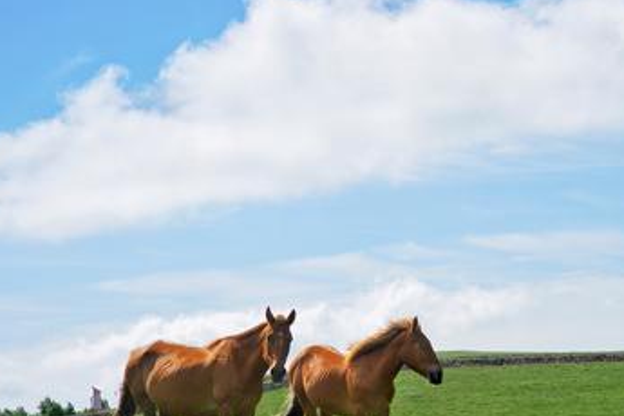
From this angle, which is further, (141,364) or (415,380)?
(415,380)

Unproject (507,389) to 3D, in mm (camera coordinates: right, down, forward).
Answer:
(10389, 9703, 58151)

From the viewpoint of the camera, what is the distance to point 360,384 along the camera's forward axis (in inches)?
1028

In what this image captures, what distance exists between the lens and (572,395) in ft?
184

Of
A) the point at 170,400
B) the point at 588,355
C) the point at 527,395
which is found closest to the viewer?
the point at 170,400

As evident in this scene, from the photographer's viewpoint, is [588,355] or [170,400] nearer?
[170,400]

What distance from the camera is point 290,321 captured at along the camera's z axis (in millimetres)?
23890

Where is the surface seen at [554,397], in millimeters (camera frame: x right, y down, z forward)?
(12408, 9706, 55726)

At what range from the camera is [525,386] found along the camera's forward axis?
193 feet

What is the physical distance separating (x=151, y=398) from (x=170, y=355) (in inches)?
43.0

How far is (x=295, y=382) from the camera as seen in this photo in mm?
28218

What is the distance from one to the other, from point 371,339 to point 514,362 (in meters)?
43.5

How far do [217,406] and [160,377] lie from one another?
1.56 metres

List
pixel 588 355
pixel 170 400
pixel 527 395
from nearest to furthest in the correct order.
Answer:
pixel 170 400 < pixel 527 395 < pixel 588 355

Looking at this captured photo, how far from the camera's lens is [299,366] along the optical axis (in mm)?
28167

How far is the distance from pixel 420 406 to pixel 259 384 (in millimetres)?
32029

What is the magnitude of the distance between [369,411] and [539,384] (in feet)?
115

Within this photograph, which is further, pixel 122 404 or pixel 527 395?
pixel 527 395

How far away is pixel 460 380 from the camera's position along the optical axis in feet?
202

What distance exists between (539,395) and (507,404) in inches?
105

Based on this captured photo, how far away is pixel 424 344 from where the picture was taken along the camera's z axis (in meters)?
26.0

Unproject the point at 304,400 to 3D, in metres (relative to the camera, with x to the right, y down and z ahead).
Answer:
(-0.19, 4.91, 28.17)

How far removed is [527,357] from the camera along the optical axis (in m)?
69.4
